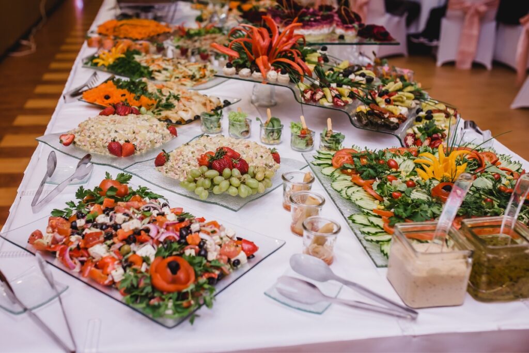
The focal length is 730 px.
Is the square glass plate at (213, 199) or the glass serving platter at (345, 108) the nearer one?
square glass plate
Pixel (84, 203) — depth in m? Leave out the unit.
1.35
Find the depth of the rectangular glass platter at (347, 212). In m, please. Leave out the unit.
1.39
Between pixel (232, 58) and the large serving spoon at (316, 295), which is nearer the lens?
large serving spoon at (316, 295)
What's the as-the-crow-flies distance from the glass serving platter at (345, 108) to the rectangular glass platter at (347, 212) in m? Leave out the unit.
0.42
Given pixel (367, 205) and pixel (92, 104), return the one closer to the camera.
pixel (367, 205)
